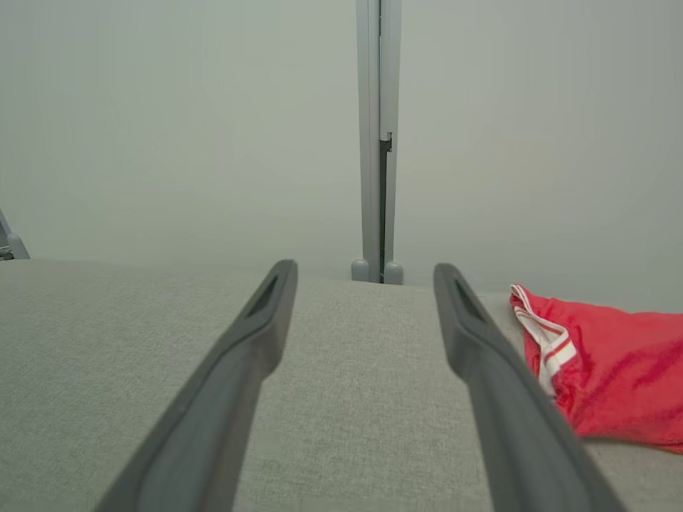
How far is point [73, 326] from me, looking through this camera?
0.376 m
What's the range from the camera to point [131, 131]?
0.732 m
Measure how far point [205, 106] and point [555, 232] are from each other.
0.690 m
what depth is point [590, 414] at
0.217 m
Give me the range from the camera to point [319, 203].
0.698 m
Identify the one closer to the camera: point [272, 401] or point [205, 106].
Point [272, 401]
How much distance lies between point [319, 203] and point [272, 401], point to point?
0.479 m
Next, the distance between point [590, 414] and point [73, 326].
0.473 m
